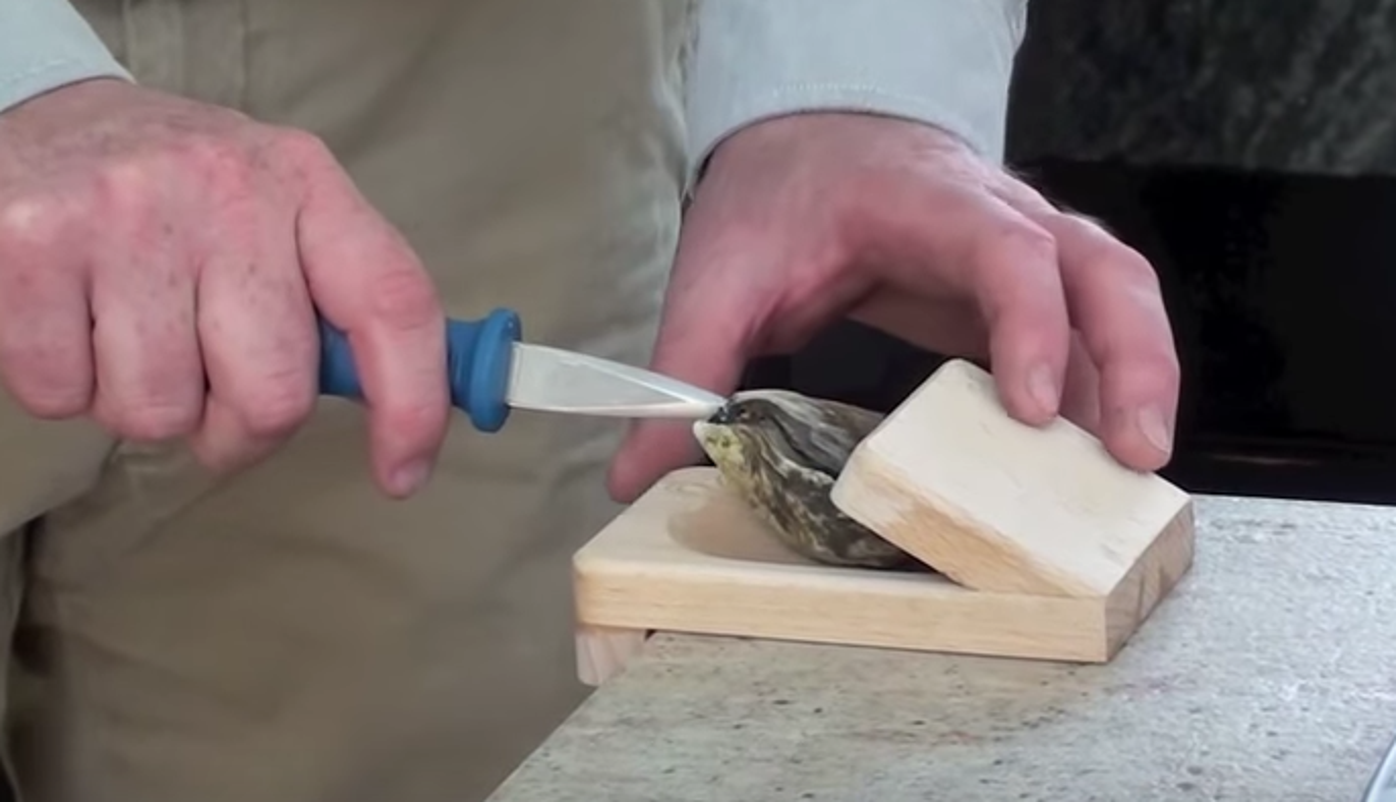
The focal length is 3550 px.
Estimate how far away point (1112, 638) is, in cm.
95.7
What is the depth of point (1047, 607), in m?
0.956
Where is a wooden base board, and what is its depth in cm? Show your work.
Position in the image: (831, 603)
Edges: (574, 560), (1142, 621)
Size in the image = sqrt((1142 - 574)**2 + (621 - 560)**2) = 571 px
Physical size ~ 15.6 cm
Distance from the camera = focal length * physical size / size in the image = 3550 * 15.6 / 571 = 97.0 cm
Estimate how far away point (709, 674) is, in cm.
95.0
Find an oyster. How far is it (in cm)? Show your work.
Position in the image: (796, 473)
Edges: (733, 395), (886, 568)
Size in the image = sqrt((886 - 733)**2 + (568 - 395)**2) = 231 px
Physical size ~ 6.6 cm
Distance from the camera = focal length * physical size / size in the image = 3550 * 6.6 / 231 = 101.4 cm
